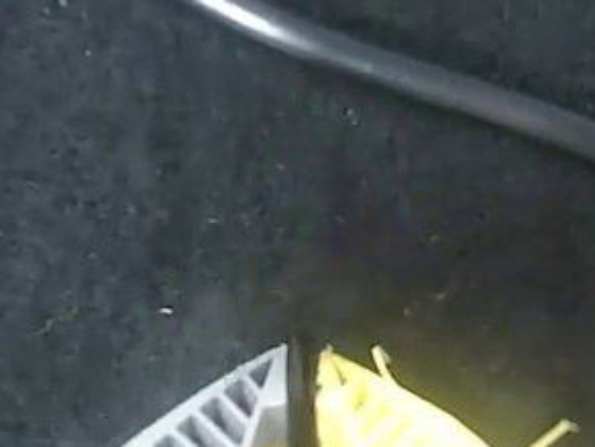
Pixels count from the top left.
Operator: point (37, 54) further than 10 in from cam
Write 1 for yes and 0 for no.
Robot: 0
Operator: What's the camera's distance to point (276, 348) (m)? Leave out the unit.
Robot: 0.121
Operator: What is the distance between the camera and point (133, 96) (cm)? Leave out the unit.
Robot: 11.9
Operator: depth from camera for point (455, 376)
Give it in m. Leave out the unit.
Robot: 0.118
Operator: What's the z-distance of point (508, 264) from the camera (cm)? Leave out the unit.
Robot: 11.6
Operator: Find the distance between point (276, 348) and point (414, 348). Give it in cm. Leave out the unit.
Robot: 1.8
